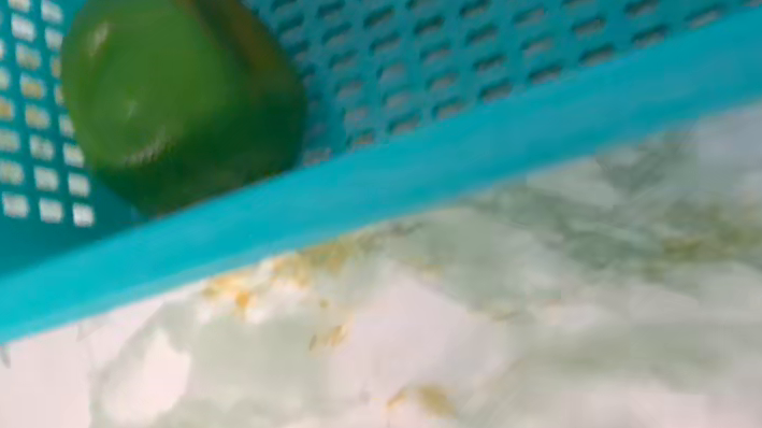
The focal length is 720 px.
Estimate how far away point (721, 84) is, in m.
0.12
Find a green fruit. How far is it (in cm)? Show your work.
Location: (183, 85)
Opposite edges: (72, 121), (278, 42)
Size in the image = √((278 − 72)² + (121 − 42)²) = 221 px
Real size ≈ 6.6 cm
Depth = focal length × real size ÷ size in the image = 720 × 6.6 ÷ 221 = 21.5 cm
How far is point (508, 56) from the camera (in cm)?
22.7
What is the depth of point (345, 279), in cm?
24.3
